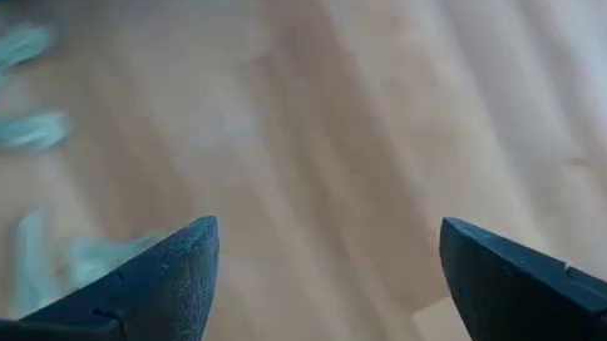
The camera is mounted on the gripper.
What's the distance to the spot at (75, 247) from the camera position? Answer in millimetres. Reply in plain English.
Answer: The depth of the spot at (75, 247) is 212 millimetres.
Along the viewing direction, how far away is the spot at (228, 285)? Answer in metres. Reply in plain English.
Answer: Relative to the camera, the spot at (228, 285) sits at a depth of 0.222 metres.
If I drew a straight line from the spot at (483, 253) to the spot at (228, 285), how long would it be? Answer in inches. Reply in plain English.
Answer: A straight line from the spot at (483, 253) to the spot at (228, 285) would be 6.4 inches long.
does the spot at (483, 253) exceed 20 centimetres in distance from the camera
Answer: no
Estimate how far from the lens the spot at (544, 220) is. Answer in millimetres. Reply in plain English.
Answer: In camera coordinates, the spot at (544, 220) has a depth of 243 millimetres.
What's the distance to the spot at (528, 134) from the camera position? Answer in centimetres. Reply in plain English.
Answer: The spot at (528, 134) appears at a camera distance of 24.0 centimetres.
